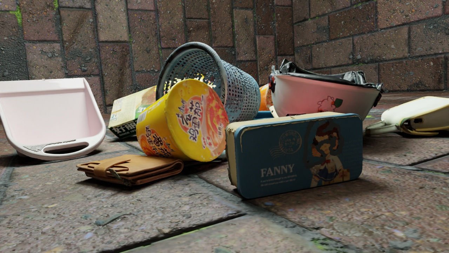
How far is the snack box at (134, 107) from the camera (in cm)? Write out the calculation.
Edges: (154, 85), (122, 138)
Real size ≈ 17.8 cm
Size in pixels = √((154 − 122)² + (138 − 85)²) = 62 px
Focal length ≈ 320 px
Distance from the camera = focal length × real size / size in pixels = 320 × 17.8 / 62 = 91.9 cm
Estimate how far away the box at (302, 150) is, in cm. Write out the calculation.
Edges: (227, 162), (362, 145)
Real size ≈ 16.8 cm
Size in pixels = √((362 − 227)² + (162 − 145)²) = 136 px
Distance from the camera = focal length × real size / size in pixels = 320 × 16.8 / 136 = 39.5 cm
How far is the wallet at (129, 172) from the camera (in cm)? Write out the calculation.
Edges: (77, 169), (182, 169)
Real size ≈ 16.2 cm
Size in pixels = 182 − 77 = 105 px
Distance from the camera = focal length × real size / size in pixels = 320 × 16.2 / 105 = 49.4 cm
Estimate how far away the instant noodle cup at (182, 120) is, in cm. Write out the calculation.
Edges: (137, 121), (228, 121)
Real size ≈ 15.8 cm
Size in pixels = 228 − 137 = 91 px
Distance from the camera = focal length × real size / size in pixels = 320 × 15.8 / 91 = 55.6 cm
